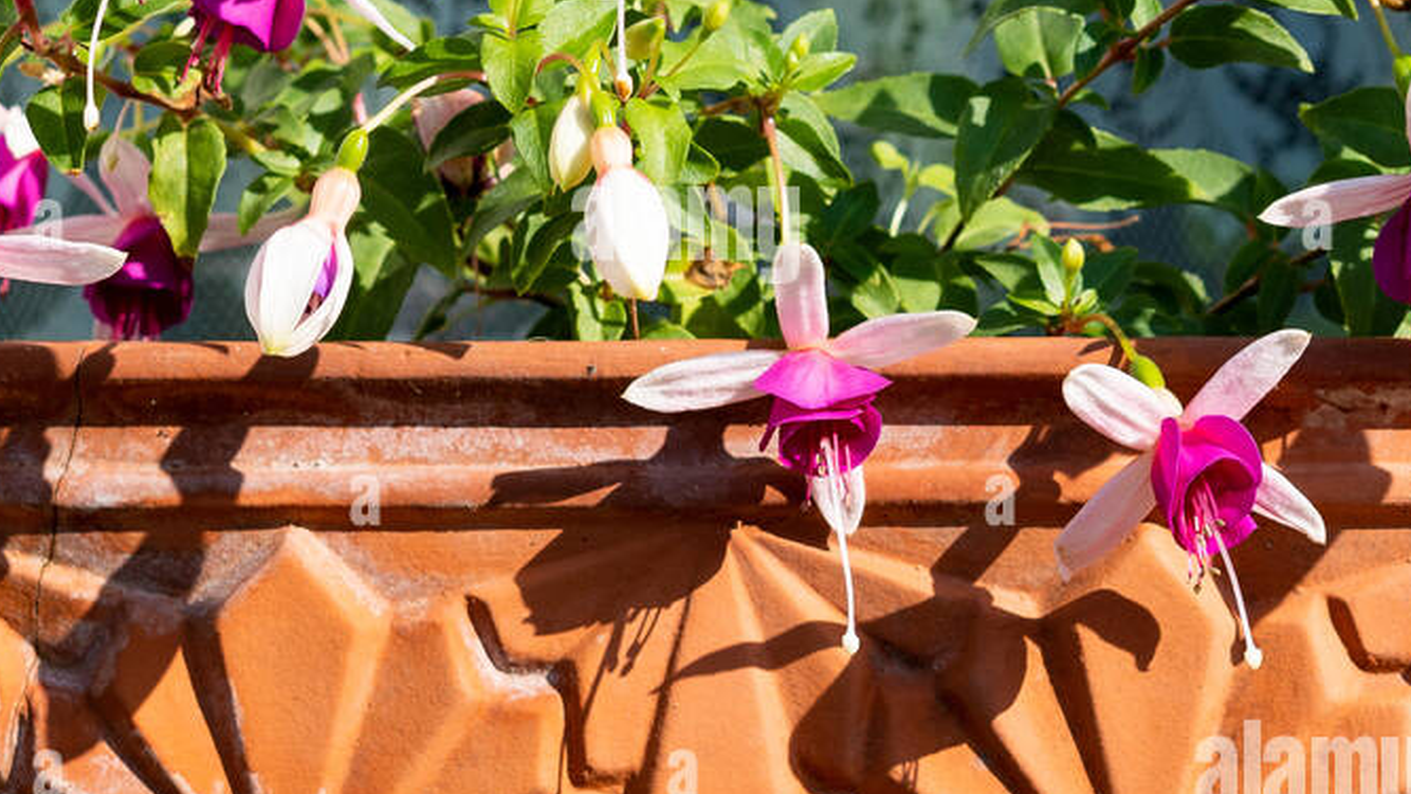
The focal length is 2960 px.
the fuchsia plant located at <739, 98> z-depth (millimeters) ... 570
the green leaf located at <1141, 174> distance from the terracotta planter located at <688, 725> (millimeters) ... 143
range to the terracotta planter located at <688, 725> (millimeters) ... 524
the rim of terracotta pot distance to camera (millimeters) ... 528
camera range to the green leaf located at <1141, 174> (millimeters) ... 576
the point at <358, 409> distance from lens (millimeters) ... 533
viewer distance to the point at <392, 466> (millimeters) ... 531
